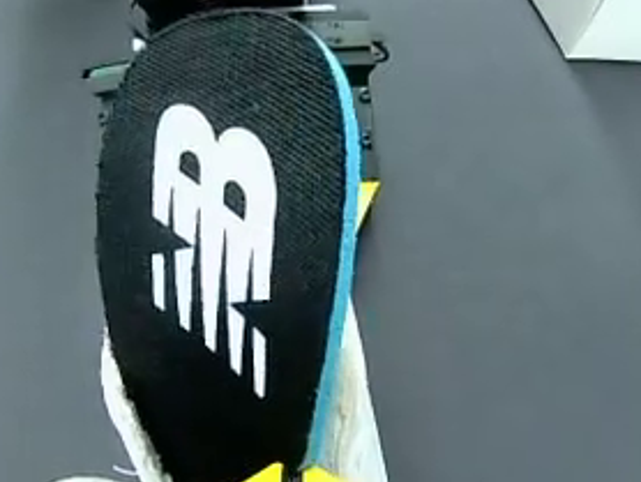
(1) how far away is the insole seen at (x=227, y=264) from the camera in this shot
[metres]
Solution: 0.110 m.
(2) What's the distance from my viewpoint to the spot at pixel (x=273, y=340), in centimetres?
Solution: 10.7 cm.
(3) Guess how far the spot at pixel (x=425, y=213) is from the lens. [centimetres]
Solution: 24.9 cm.
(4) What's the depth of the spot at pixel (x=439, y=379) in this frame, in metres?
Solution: 0.220 m.
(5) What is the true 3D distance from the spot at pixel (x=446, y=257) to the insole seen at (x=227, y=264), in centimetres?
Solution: 15.6 cm.
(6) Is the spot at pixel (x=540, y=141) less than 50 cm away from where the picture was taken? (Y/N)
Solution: Y.
